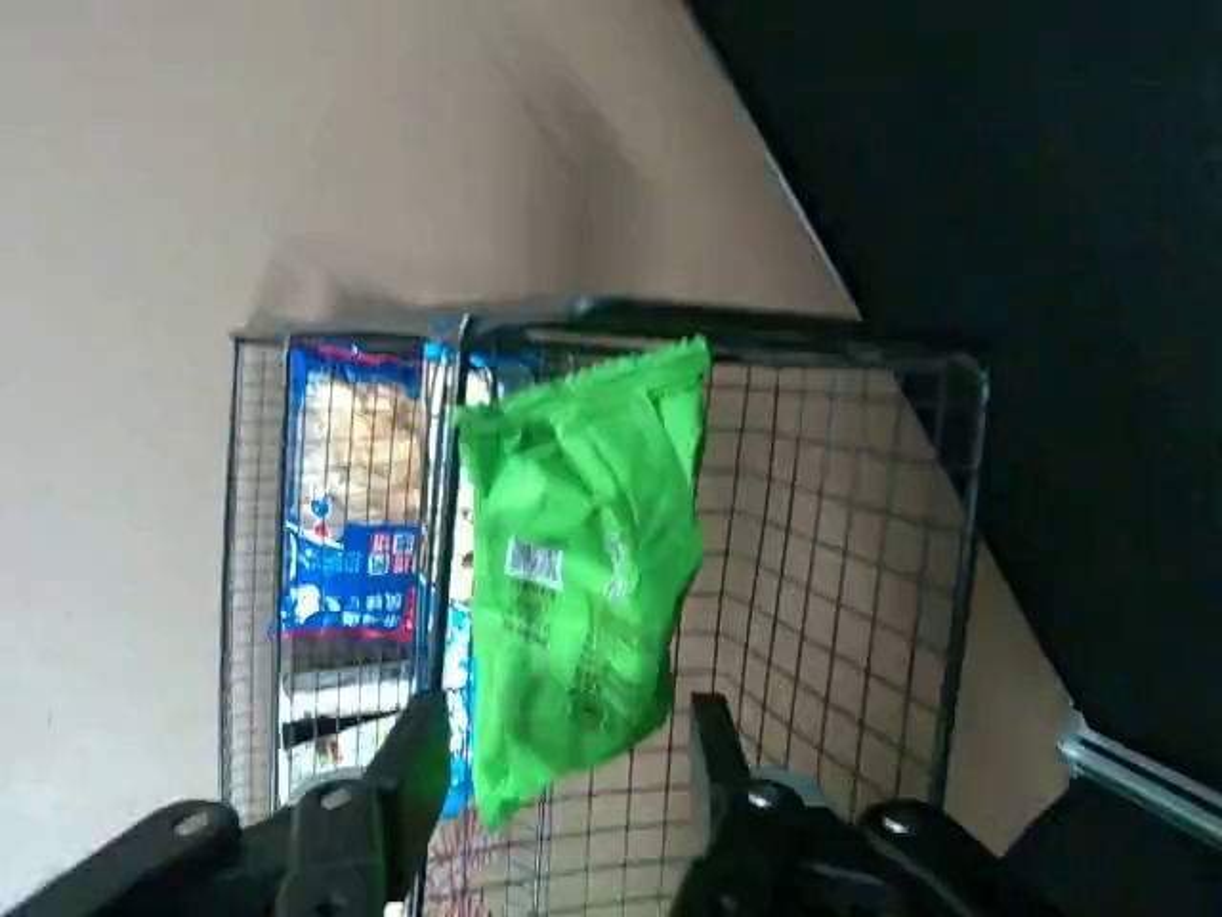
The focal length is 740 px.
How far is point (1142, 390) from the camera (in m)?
0.488
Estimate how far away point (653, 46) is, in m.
0.557
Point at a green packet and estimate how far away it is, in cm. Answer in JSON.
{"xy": [583, 463], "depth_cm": 15.4}
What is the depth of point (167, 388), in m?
0.475
